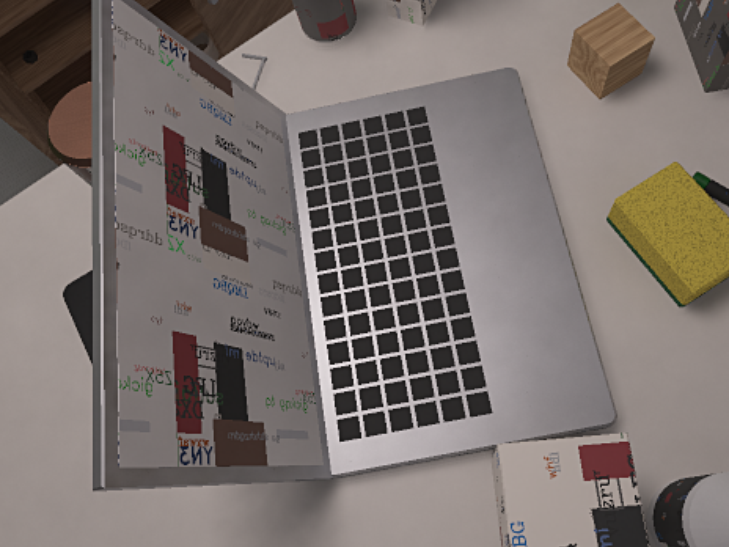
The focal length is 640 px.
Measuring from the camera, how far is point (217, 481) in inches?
14.24

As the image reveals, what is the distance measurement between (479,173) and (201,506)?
0.33m

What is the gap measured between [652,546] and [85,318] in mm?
457

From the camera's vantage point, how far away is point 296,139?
0.56 m

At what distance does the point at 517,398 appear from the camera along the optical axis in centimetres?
45.4

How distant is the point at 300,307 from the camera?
491 mm

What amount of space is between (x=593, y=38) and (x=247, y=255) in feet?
1.06

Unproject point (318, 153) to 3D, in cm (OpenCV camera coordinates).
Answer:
(-3.9, -10.2, 54.9)

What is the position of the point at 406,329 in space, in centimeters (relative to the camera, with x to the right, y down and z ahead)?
(3.1, 4.2, 48.4)

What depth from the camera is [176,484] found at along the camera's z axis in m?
0.34

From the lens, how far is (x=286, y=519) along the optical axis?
0.46 metres

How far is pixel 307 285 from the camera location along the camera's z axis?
510 millimetres

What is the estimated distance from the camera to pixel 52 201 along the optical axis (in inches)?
23.22
